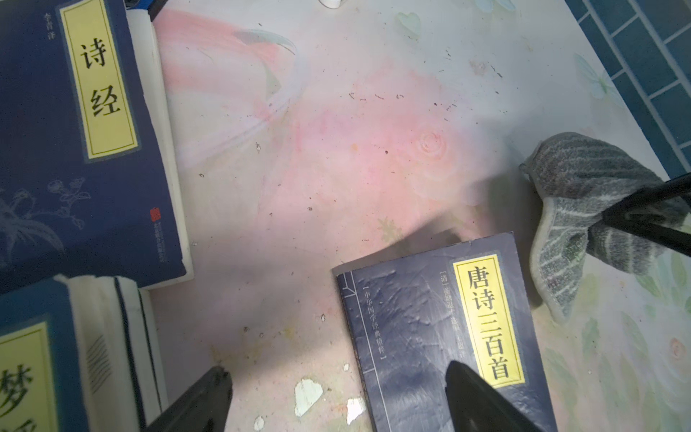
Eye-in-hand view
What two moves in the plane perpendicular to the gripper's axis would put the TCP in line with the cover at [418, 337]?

Right: 2.2 inches, down: 1.9 inches.

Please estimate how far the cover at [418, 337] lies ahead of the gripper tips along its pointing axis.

2.2 inches.

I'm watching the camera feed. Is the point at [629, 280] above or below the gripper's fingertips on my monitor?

Above.

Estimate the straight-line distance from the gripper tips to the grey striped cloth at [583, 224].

9.2 inches.

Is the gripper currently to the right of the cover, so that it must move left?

Nope.

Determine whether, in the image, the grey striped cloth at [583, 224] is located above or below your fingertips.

Above.

